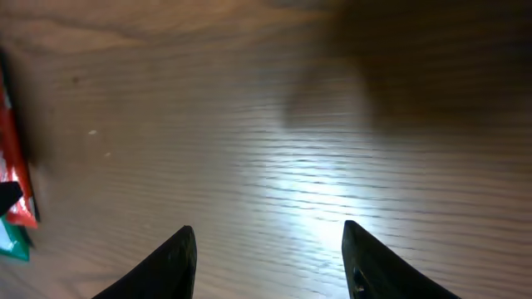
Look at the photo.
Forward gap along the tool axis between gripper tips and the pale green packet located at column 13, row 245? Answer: For the fingertips to be even with the pale green packet located at column 13, row 245, the arm must advance 12.5 cm.
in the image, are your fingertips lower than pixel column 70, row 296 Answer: No.
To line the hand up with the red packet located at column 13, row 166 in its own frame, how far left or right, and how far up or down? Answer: To line the gripper up with the red packet located at column 13, row 166 in its own frame, it should move 20.5 cm left and 3.3 cm down.
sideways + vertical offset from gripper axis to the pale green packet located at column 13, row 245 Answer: The sideways and vertical offset from the gripper's axis to the pale green packet located at column 13, row 245 is 24.5 cm left and 12.4 cm down.
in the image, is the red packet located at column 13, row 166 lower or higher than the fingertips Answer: In the image, the red packet located at column 13, row 166 appears higher than the fingertips.
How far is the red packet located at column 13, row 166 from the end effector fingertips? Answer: The separation between the fingertips and the red packet located at column 13, row 166 measures 24.0 cm.
